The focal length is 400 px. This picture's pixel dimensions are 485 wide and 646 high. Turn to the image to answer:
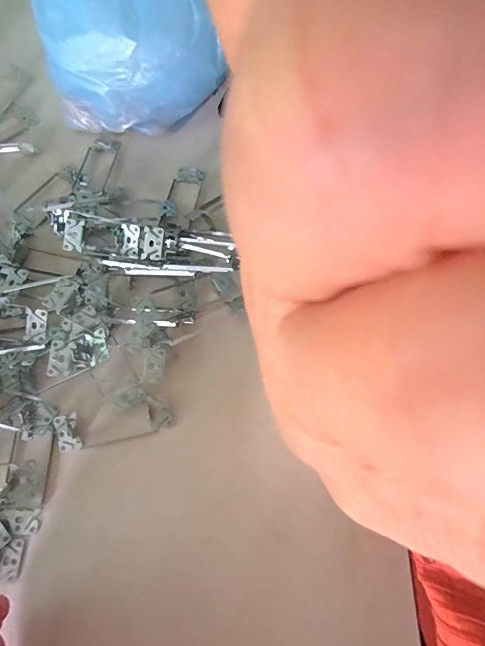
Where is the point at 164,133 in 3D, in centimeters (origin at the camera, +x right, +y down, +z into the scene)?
(-9.8, -23.7, 49.6)

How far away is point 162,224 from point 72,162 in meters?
0.16

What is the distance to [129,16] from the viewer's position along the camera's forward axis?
1.320 ft

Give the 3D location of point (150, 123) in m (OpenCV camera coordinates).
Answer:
(-0.111, -0.242, 0.481)

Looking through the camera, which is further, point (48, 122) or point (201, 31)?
point (48, 122)

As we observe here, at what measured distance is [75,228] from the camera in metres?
0.41

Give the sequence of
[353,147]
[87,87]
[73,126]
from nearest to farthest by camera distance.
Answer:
[353,147], [87,87], [73,126]

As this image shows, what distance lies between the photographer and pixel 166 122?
48.6 centimetres

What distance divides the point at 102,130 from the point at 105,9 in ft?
0.40

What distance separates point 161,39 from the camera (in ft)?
1.36

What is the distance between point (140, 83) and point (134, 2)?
0.231 ft

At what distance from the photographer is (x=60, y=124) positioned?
0.51m

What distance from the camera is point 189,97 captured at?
47.1cm

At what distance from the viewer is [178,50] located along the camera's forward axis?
42.3 cm

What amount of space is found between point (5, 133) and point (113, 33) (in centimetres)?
20.1

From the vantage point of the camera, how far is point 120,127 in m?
0.48

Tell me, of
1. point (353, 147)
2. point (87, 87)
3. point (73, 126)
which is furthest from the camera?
point (73, 126)

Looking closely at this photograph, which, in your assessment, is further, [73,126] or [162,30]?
[73,126]

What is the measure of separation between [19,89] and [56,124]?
6.9 centimetres

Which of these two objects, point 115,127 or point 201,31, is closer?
point 201,31

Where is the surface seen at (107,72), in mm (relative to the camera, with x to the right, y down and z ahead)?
(-146, -271, 430)

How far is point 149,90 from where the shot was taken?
1.476ft

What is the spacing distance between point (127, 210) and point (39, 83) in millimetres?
228
